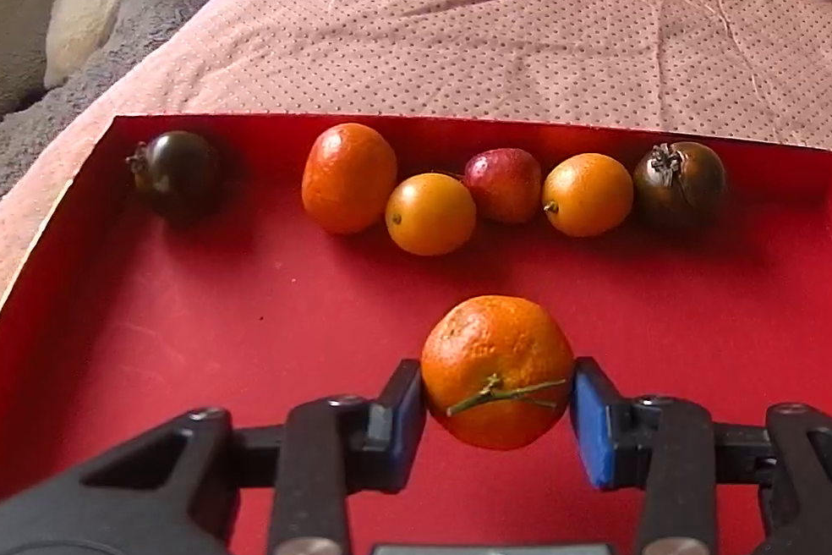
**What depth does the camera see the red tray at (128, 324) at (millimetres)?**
204 mm

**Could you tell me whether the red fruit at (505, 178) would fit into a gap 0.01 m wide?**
no

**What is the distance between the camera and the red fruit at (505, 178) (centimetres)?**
23.8 cm

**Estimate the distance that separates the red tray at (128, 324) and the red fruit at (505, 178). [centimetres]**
15.4 cm

